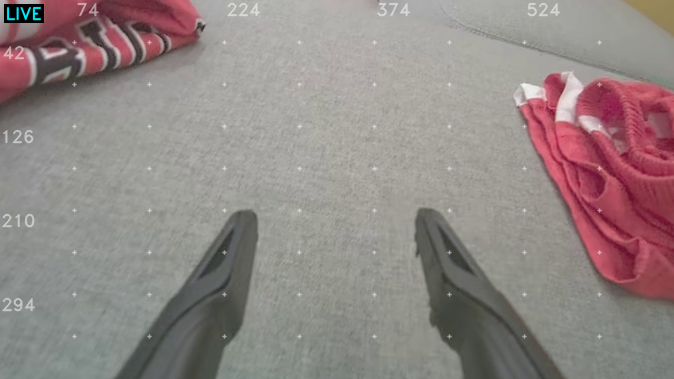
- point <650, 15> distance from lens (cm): 94.9
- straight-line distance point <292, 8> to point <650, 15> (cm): 104.3
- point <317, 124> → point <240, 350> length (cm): 11.9
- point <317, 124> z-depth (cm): 20.7
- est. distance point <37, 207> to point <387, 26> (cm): 28.7
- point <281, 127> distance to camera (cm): 20.0
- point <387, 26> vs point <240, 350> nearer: point <240, 350>
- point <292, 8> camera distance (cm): 32.4
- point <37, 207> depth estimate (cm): 14.3
